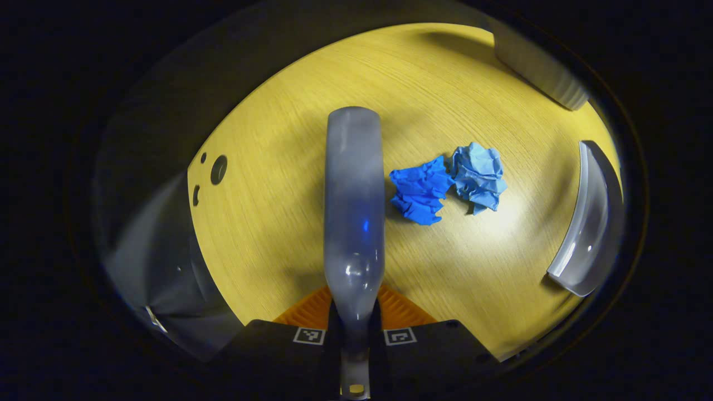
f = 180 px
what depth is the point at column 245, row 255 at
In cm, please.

18.4 cm

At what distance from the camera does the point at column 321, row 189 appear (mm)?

162 mm

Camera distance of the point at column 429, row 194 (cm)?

11.9 cm

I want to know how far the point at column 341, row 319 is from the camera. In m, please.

0.091 m

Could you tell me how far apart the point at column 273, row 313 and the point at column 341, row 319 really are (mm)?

144 mm

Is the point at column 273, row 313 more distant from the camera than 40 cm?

No

